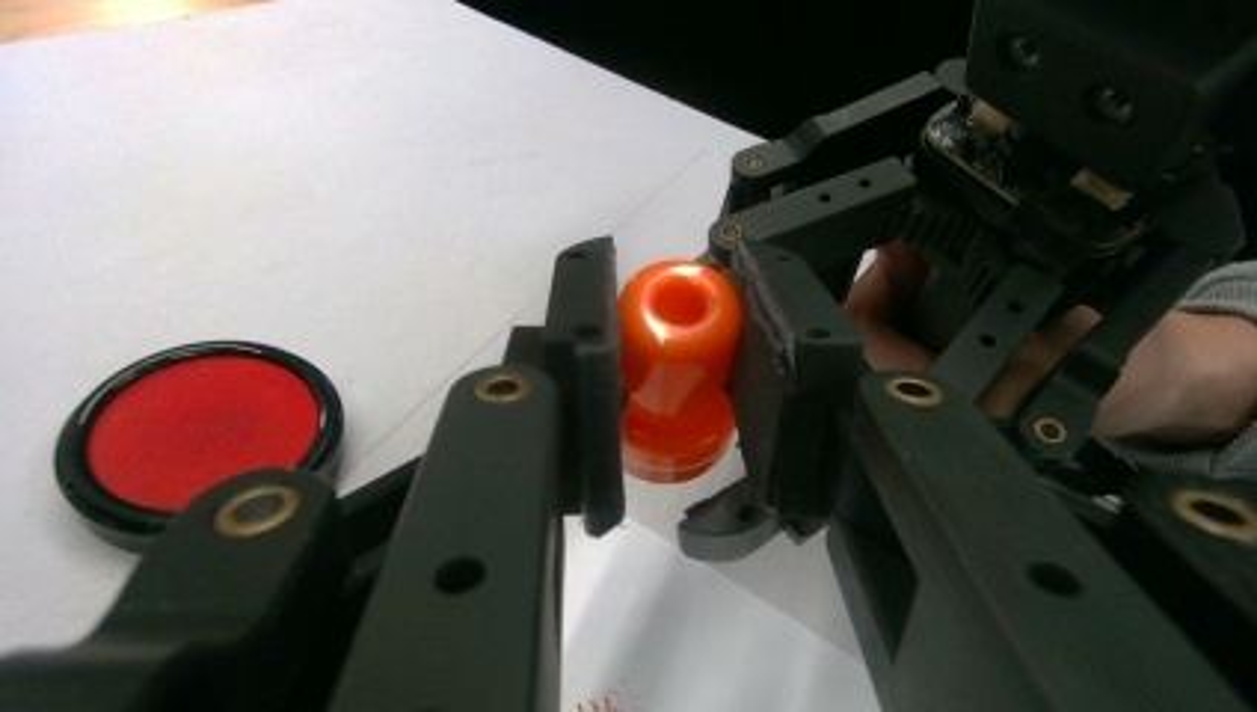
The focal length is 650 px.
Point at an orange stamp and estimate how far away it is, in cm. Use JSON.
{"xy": [680, 369], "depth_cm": 9.8}
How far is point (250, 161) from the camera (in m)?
0.29
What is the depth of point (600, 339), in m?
0.08
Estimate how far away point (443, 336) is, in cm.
24.6
